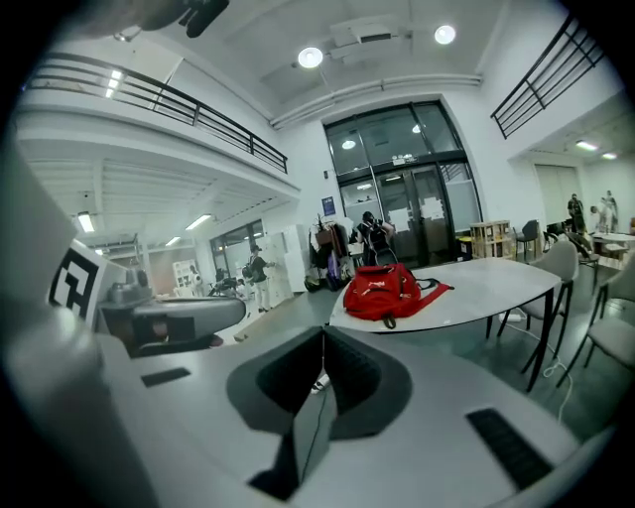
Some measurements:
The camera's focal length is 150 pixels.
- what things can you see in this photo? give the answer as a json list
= ["bag", "table", "chairs", "glass doors", "railings", "ceiling lights", "hanging clothes", "gripper"]
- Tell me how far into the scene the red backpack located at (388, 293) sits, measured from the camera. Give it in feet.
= 2.1
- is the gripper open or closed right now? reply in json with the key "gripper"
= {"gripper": "open"}
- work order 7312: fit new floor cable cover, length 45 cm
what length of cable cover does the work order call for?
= the work order calls for a length of 45 cm.
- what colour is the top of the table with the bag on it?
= the table top is white.
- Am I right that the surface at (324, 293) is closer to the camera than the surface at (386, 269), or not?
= no
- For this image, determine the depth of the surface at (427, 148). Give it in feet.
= 9.6
